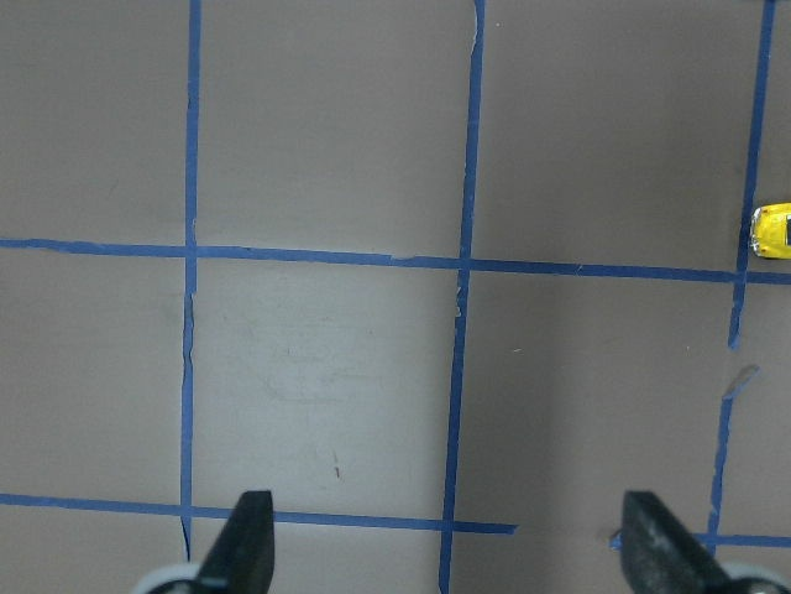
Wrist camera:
The fingertips would come level with the car after a forward move of 32.5cm.
Centering the tool tip on the car calls for a sideways translation of 29.2cm right.
In the wrist view, the vertical jog that puts the tool tip in line with the car is 8.0cm up.
